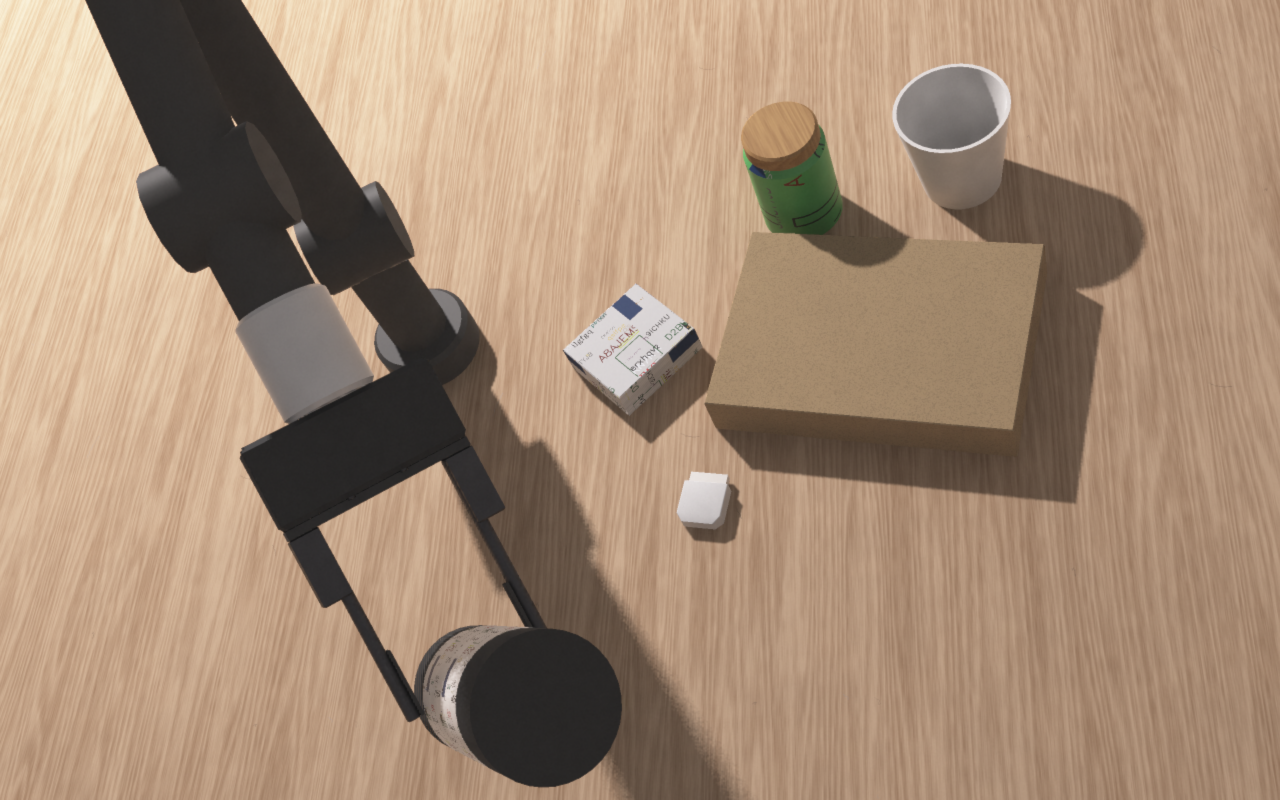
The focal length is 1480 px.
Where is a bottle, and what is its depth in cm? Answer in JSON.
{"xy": [521, 701], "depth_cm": 71.6}
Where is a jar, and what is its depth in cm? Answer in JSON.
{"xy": [791, 169], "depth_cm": 113.1}
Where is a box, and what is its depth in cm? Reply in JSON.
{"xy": [633, 348], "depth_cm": 116.3}
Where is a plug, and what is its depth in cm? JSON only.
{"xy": [704, 500], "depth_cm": 109.1}
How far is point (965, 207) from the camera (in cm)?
117.5
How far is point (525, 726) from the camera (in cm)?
71.4
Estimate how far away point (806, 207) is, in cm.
116.4
